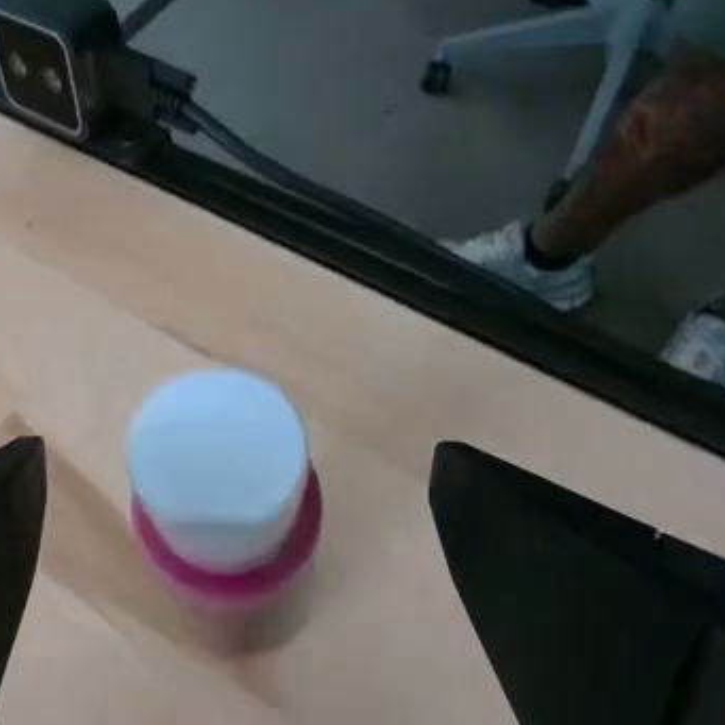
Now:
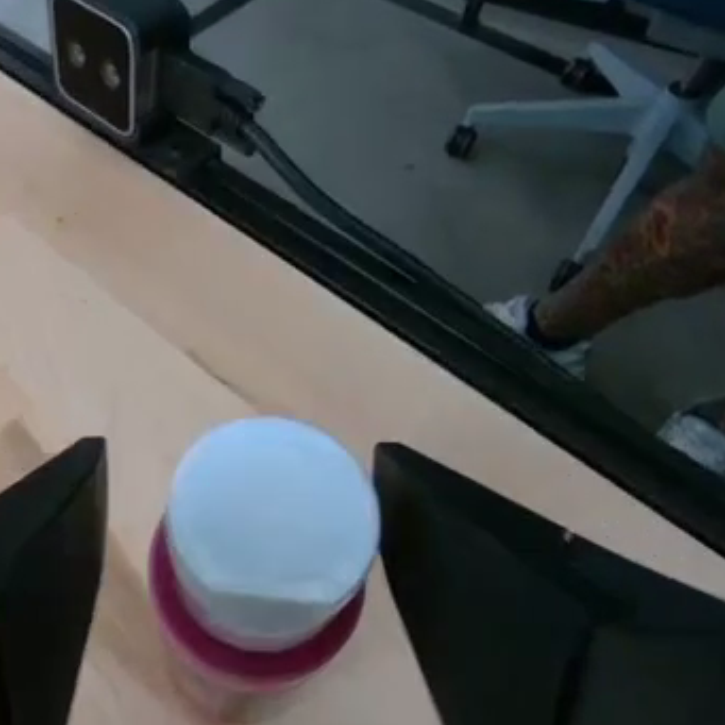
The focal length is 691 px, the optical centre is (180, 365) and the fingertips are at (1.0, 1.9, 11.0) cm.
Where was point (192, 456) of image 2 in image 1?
[141, 418]
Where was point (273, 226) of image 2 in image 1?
[228, 198]
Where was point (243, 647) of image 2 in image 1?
[221, 571]
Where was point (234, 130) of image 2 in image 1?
[175, 113]
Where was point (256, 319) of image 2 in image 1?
[223, 288]
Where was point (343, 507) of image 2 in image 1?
[273, 433]
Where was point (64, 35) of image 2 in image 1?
[4, 48]
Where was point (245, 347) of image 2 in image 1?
[216, 316]
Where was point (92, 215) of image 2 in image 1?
[57, 215]
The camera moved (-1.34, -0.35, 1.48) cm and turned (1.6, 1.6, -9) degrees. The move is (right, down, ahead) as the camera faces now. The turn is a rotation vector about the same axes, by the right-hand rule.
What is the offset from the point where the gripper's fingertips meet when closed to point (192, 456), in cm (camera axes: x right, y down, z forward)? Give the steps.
Match in image 1: (141, 418)
Lens distortion: small
With the camera's turn undone = (141, 418) rotated by (-1.6, -1.6, 9) degrees = (112, 429)
Parallax in x = 112 - 192 = -80 px
Pixels from centre = 112 - 180 = -68 px
Depth = (focal length * move right - pixels from centre * move ahead) / parallax = (691 * (-1.34) - (-68) * 1.48) / (-80) = (-925.94 - (-100.64)) / (-80) = -825.3 / (-80) = 10.3 cm
Right of the camera = (x - centre x) * depth / focal length = (192 - 180) * 10.3 / 691 = 0.2 cm
Down from the camera = (y - centre y) * depth / focal length = (456 - 365) * 10.3 / 691 = 1.4 cm
From the fingertips = (right, down, depth) - fingertips = (0.2, 1.4, 10.3) - (1.0, 1.9, 11.0) = (-0.8, -0.5, -0.7) cm
Between the fingers? yes
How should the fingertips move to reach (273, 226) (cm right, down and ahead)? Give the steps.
Match in image 1: (228, 198)
Lens distortion: small
With the camera's turn undone = (228, 198) rotated by (-1.6, -1.6, 9) degrees = (232, 226)
Parallax in x = 232 - 273 = -41 px
Pixels from centre = 232 - 180 = 52 px
Depth = (focal length * move right - pixels from centre * move ahead) / parallax = (691 * (-1.34) - 52 * 1.48) / (-41) = (-925.94 - 76.96) / (-41) = -1002.9 / (-41) = 24.5 cm
Right of the camera = (x - centre x) * depth / focal length = (273 - 180) * 24.5 / 691 = 3.3 cm
Down from the camera = (y - centre y) * depth / focal length = (226 - 365) * 24.5 / 691 = -4.9 cm
From the fingertips = (right, down, depth) - fingertips = (3.3, -4.9, 24.5) - (1.0, 1.9, 11.0) = (2.3, -6.8, 13.5) cm
Between the fingers? no
